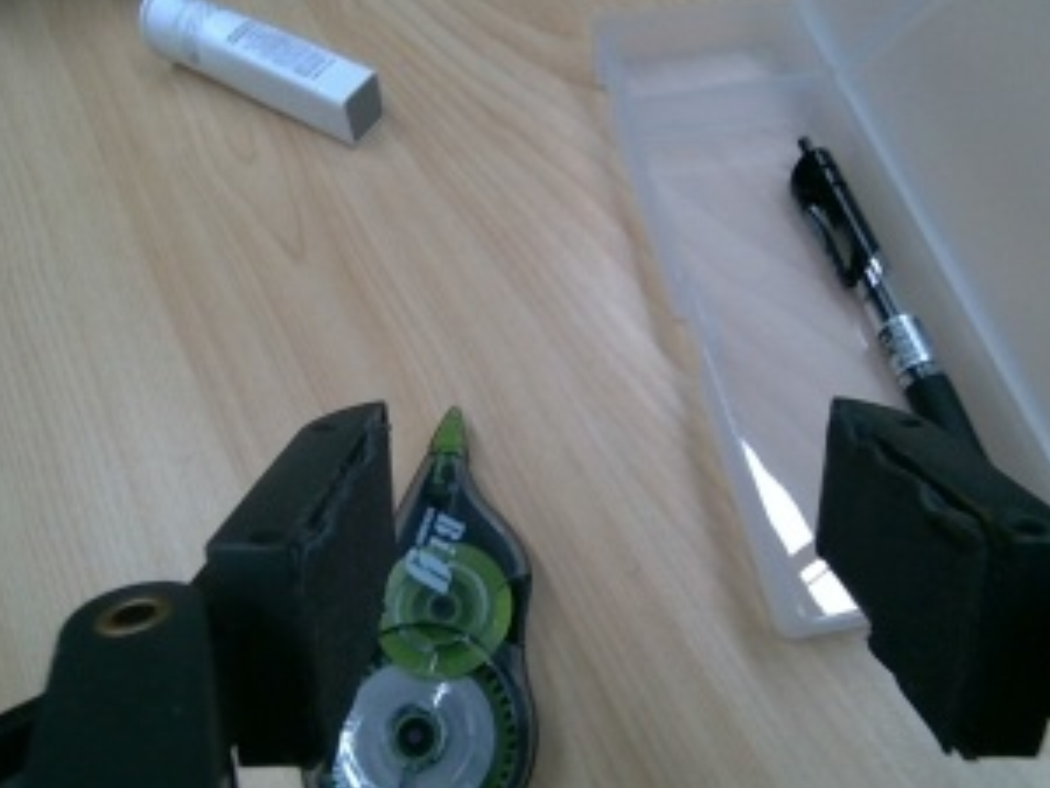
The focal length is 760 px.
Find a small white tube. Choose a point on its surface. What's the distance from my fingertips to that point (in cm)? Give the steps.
Where the fingertips would meet: at (604, 443), depth ≈ 11.2 cm
Small white tube: at (264, 61), depth ≈ 25.0 cm
Forward = object depth - fingertip depth = 25.0 - 11.2 = 13.8 cm
Right of the fingertips ≈ -10.2 cm
Down from the fingertips ≈ -11.8 cm
Distance = √(forward² + right² + down²) = √(13.8² + (-10.2)² + (-11.8)²) = 20.8 cm
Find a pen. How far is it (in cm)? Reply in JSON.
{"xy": [820, 190], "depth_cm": 23.7}
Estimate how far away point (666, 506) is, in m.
0.197
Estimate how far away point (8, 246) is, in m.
0.240
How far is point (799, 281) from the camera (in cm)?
23.0
